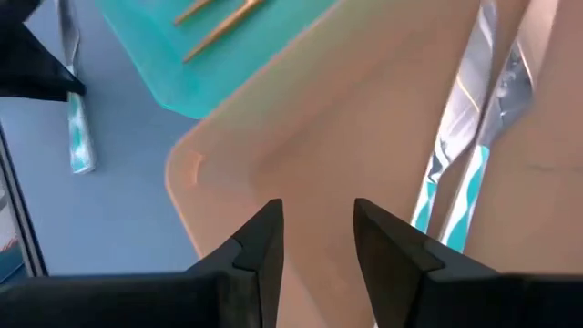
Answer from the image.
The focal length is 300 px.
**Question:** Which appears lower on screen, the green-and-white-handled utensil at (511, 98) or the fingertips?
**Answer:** The fingertips

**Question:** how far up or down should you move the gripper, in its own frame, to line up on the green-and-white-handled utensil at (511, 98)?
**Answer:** Up by 33 mm

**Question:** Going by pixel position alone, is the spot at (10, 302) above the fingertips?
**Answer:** No

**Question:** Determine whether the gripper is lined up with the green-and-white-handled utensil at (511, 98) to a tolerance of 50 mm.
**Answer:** No

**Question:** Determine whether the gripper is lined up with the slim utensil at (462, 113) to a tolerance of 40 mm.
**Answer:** No

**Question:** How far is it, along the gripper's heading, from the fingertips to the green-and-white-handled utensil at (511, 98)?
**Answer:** 66 mm

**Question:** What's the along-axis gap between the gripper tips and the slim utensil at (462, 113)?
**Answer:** 71 mm

